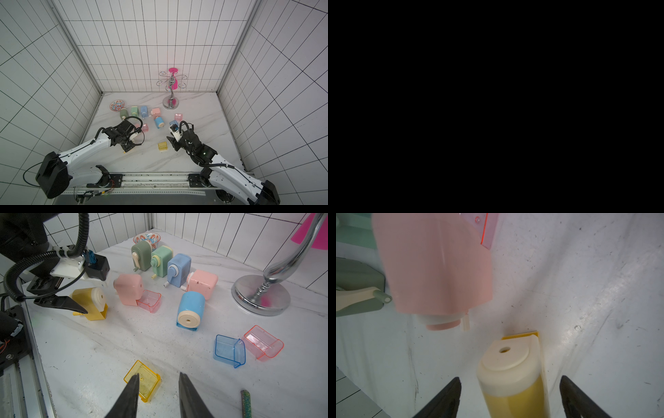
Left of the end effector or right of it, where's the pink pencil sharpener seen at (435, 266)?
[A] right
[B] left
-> [B]
